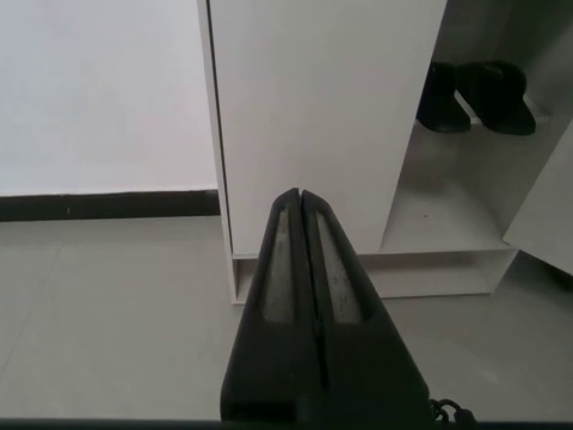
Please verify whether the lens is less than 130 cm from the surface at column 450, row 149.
yes
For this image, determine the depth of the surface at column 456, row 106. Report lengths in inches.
around 26.4 in
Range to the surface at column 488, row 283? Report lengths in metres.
around 0.877 m
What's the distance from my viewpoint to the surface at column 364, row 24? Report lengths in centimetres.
around 47.6 cm
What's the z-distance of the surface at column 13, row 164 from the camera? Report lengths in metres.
around 0.908 m
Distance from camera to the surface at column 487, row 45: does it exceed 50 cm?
yes
